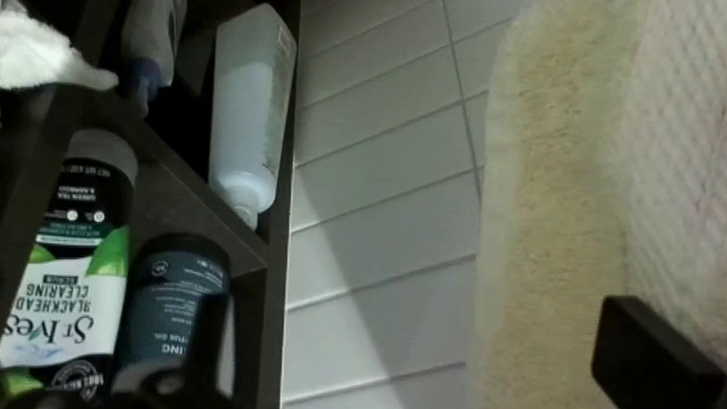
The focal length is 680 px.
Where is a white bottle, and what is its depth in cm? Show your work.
Position in the image: (255, 102)
Edges: (211, 113), (286, 118)
Apparent span = √((286 − 211)² + (118 − 113)²) = 75 px
Real span ≈ 6.0 cm
Depth = focal length × real span / apparent span = 680 × 6.0 / 75 = 54.4 cm
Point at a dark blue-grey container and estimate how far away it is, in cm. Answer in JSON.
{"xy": [176, 301], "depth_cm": 42.5}
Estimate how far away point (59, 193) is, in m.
0.364
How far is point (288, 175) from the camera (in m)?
0.566
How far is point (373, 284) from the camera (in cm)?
45.9
